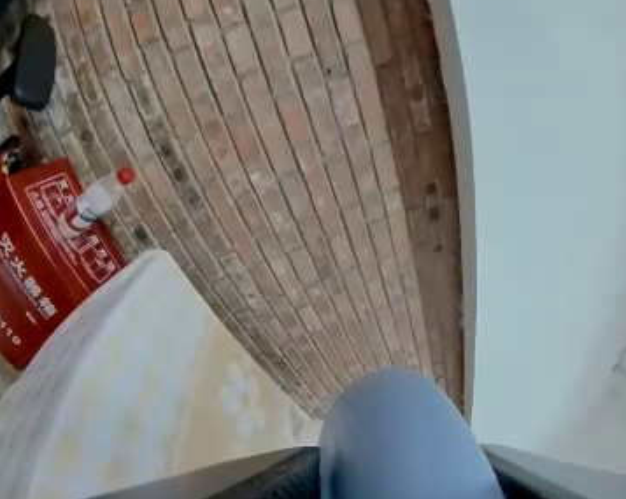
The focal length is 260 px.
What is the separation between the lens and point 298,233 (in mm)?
770

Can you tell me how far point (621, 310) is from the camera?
78.5 cm

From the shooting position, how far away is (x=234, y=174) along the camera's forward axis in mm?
708

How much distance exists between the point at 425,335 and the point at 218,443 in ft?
2.704

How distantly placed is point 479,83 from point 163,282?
2.614 ft

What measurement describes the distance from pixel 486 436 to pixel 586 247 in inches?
53.52

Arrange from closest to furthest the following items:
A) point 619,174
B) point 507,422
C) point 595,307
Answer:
point 619,174
point 595,307
point 507,422

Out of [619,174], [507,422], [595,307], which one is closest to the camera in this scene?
[619,174]

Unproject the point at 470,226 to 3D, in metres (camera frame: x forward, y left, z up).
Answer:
(0.657, -0.424, 0.081)

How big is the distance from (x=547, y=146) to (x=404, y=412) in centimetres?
79.8

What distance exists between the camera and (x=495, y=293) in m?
0.703

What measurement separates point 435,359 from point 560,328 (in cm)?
60.0

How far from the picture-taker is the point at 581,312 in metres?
0.766

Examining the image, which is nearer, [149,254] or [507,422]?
[149,254]

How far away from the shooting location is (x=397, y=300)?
0.874 m

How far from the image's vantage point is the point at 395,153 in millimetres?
690

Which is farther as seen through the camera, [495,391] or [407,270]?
[495,391]

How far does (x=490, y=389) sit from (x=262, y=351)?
41.05 inches

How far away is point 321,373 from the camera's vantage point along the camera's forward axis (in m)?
0.999

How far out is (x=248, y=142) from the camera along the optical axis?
681 mm

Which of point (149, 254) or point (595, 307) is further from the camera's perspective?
point (595, 307)

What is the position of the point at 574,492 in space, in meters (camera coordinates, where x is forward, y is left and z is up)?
(0.028, -0.067, -0.063)

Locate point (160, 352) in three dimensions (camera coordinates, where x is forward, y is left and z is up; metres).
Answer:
(0.471, 0.297, -0.176)
